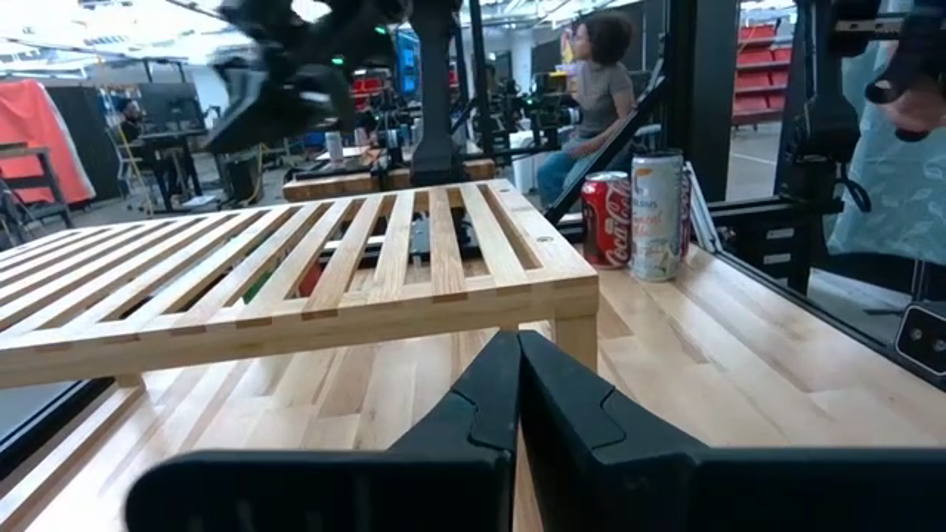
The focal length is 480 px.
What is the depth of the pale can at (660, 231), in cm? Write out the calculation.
Real size ≈ 15.7 cm
Edges: (660, 152), (660, 280)
Size in pixels = 280 − 152 = 128 px
Distance from the camera = focal length × real size ÷ size in pixels = 480 × 15.7 ÷ 128 = 58.9 cm
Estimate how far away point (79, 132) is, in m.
4.737
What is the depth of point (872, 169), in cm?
227.0
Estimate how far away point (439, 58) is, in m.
0.693
